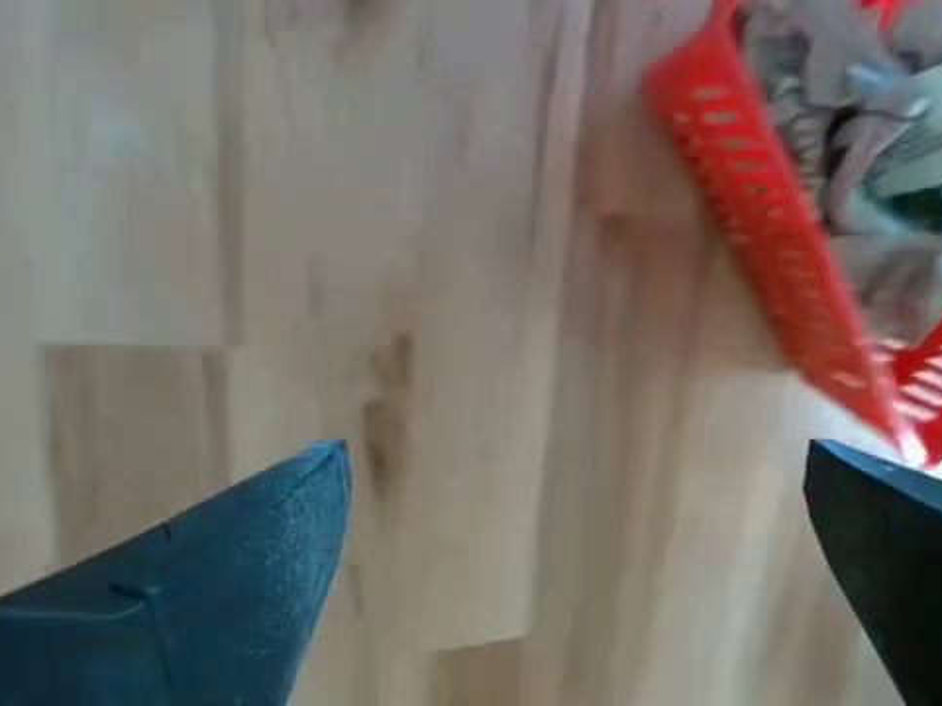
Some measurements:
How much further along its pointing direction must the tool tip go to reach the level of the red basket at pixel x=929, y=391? 92mm
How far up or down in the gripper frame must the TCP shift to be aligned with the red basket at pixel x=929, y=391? down by 27mm
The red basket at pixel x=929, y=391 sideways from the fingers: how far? right by 121mm
